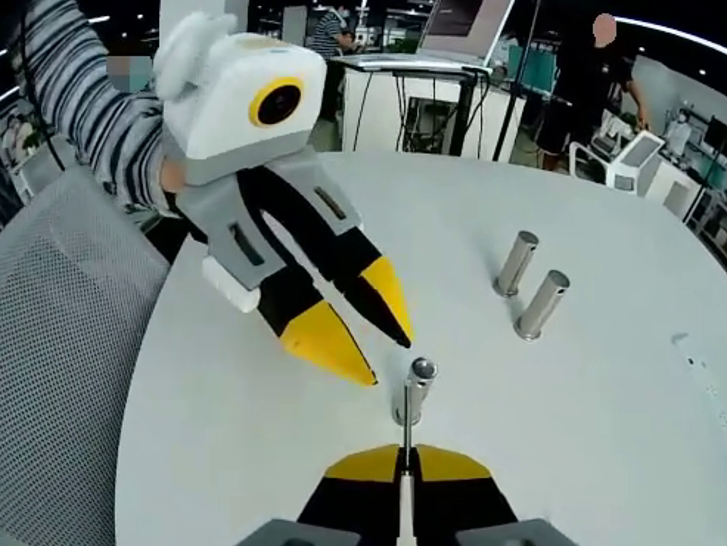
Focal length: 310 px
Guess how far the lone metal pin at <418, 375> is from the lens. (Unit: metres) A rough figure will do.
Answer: approximately 0.14 metres
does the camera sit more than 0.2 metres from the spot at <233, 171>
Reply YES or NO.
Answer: NO
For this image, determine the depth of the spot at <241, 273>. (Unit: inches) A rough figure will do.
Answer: approximately 5 inches
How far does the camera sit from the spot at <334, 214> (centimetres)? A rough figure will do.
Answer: approximately 17 centimetres
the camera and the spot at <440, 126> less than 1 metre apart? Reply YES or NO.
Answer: NO
